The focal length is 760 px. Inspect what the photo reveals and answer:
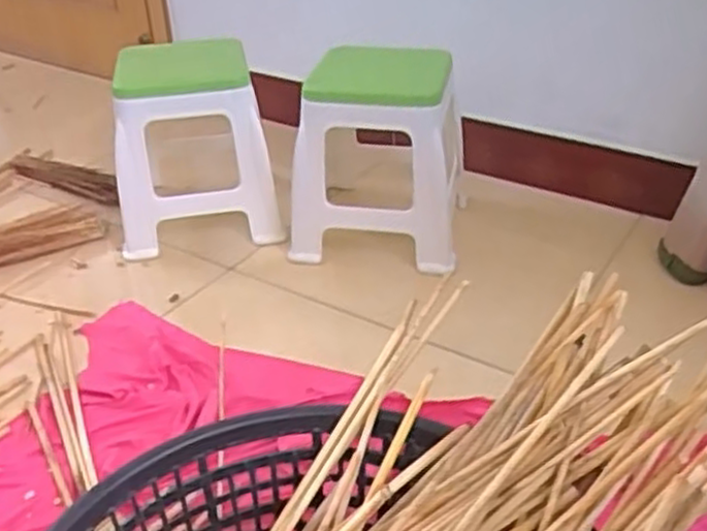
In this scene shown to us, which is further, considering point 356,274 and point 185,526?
point 356,274

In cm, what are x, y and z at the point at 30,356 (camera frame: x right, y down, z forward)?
(-50.3, 14.2, 119.6)

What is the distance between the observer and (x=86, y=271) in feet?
4.614

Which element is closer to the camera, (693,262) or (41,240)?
(693,262)

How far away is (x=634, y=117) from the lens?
1652mm

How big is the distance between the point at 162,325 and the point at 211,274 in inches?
6.69

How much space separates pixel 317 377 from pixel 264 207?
42.0 centimetres

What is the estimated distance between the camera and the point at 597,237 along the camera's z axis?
4.751 feet

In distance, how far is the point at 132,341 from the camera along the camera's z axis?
3.898 feet

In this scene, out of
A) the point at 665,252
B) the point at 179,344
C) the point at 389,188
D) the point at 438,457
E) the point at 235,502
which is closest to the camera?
the point at 438,457

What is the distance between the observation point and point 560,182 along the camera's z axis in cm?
150.1

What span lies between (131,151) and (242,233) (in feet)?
0.833

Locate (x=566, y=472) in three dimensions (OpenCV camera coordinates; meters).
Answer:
(0.182, 0.177, 0.646)

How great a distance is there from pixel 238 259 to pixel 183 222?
132 mm

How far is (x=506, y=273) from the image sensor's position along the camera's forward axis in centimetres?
139.8

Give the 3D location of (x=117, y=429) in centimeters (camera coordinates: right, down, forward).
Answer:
(-32.6, 22.6, 105.7)

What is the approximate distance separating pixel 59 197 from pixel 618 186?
1.156 m

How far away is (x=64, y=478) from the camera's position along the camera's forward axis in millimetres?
999

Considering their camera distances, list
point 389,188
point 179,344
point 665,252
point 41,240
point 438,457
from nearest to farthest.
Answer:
1. point 438,457
2. point 179,344
3. point 665,252
4. point 41,240
5. point 389,188

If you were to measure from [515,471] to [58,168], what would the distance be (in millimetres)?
1330

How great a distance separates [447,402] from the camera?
3.451ft

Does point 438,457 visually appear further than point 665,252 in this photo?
No

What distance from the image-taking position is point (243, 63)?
1340mm
